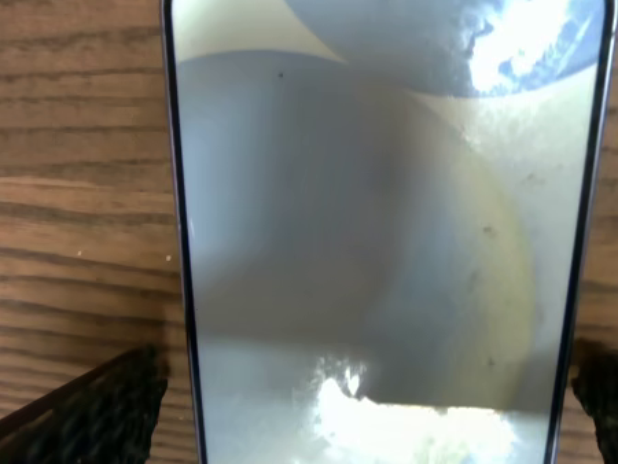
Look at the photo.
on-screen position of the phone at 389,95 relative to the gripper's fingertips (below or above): Above.
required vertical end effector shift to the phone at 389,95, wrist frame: Up by 5.6 centimeters.
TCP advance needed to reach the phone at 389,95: 1.5 centimeters.
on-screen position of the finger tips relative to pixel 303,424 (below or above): Above.
